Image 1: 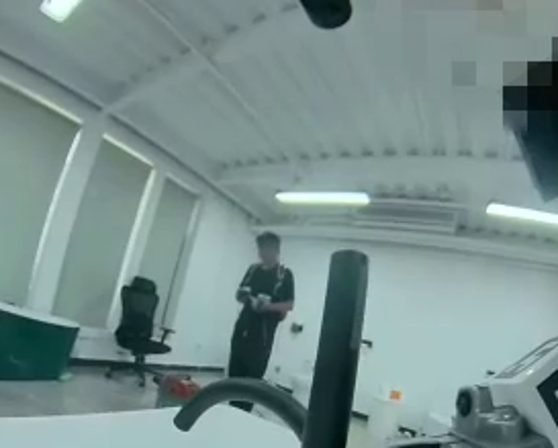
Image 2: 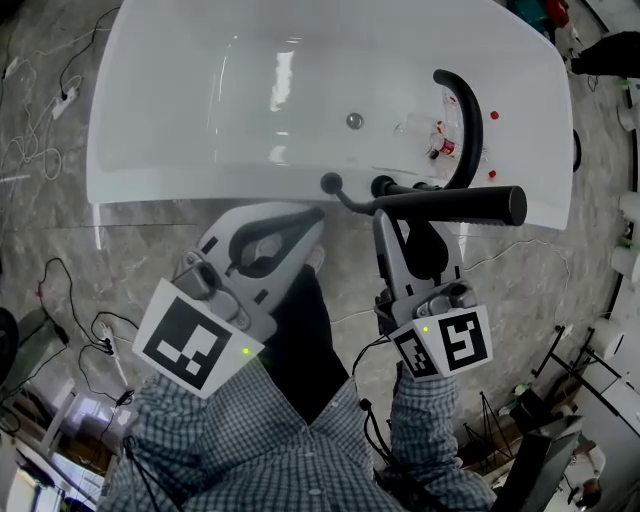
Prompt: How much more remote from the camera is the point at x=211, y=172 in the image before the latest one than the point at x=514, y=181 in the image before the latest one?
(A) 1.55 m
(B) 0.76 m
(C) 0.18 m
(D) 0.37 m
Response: (A)

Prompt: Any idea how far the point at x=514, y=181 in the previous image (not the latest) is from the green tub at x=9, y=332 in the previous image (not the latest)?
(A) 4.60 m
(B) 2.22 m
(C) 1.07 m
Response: (A)

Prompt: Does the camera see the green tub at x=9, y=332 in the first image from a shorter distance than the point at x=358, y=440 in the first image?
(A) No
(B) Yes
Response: (B)

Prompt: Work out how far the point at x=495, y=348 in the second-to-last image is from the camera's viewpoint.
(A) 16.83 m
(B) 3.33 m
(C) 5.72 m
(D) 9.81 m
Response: (B)

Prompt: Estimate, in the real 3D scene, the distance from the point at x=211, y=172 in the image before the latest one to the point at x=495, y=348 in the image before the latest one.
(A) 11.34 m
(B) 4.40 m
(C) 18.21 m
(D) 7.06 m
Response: (B)

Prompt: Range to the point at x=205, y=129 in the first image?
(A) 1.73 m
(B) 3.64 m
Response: (B)

